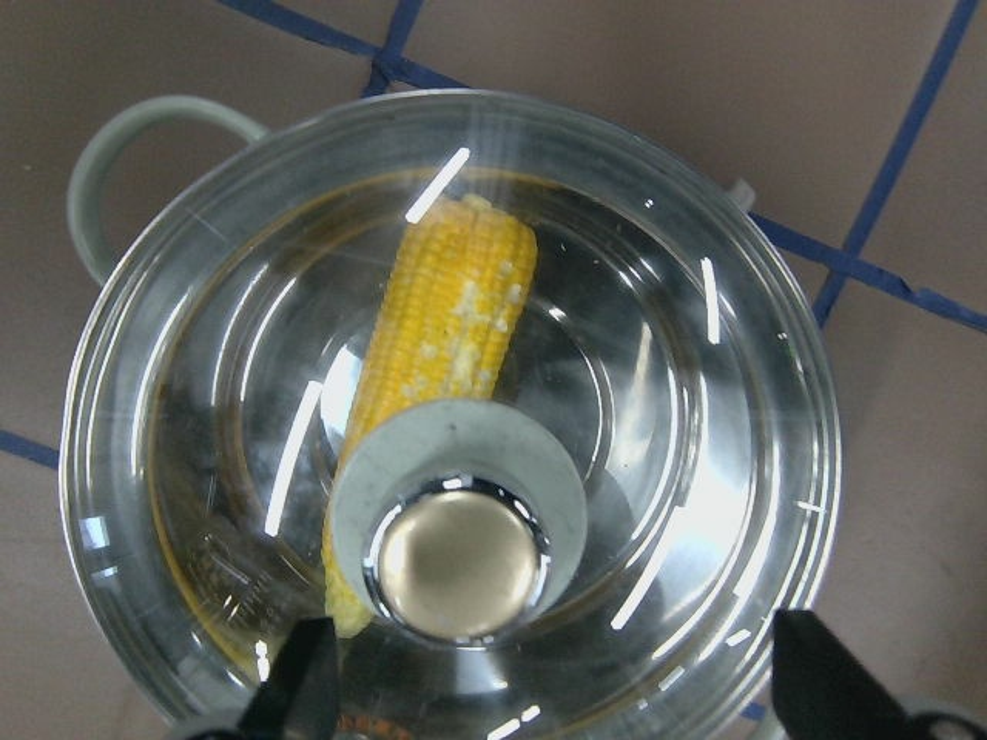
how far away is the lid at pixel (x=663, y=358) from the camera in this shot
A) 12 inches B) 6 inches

A) 12 inches

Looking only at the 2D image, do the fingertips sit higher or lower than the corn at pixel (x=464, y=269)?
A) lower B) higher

A) lower

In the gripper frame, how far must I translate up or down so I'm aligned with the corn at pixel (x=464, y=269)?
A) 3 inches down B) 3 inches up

B) 3 inches up

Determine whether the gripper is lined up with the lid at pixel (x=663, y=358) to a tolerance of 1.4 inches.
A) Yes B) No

B) No

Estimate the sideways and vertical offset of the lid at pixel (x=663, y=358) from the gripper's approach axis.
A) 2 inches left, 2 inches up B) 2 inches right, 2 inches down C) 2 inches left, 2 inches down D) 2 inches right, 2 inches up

D) 2 inches right, 2 inches up

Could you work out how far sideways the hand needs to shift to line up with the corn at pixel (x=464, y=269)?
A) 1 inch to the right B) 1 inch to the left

B) 1 inch to the left

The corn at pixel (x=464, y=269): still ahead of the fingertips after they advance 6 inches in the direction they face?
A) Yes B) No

B) No

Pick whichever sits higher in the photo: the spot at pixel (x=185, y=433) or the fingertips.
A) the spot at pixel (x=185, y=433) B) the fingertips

A) the spot at pixel (x=185, y=433)

